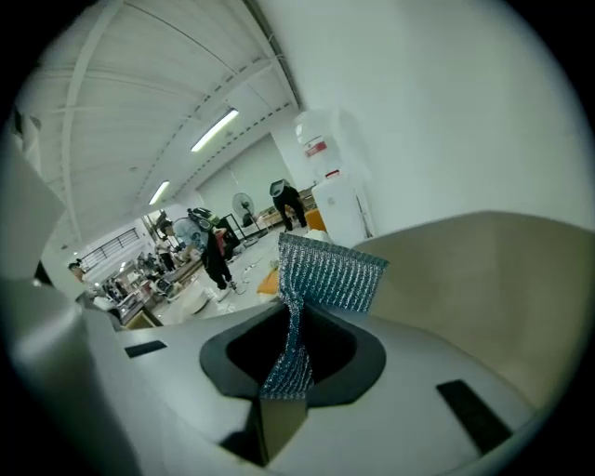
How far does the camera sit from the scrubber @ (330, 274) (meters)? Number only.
0.11

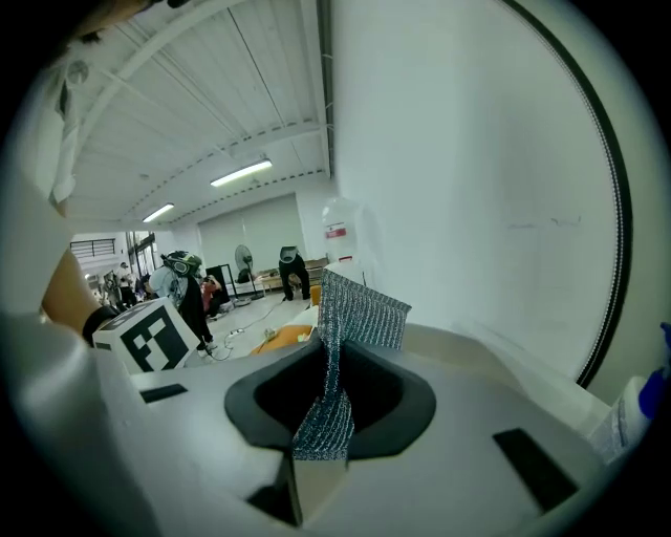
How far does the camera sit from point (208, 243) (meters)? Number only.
4.04

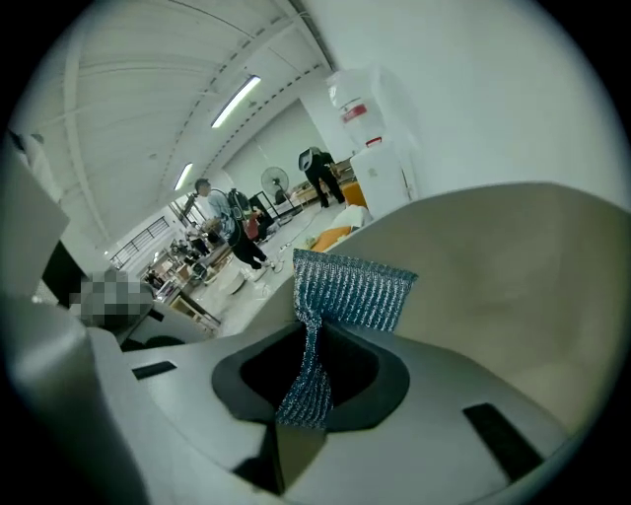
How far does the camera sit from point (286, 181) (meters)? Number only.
3.85

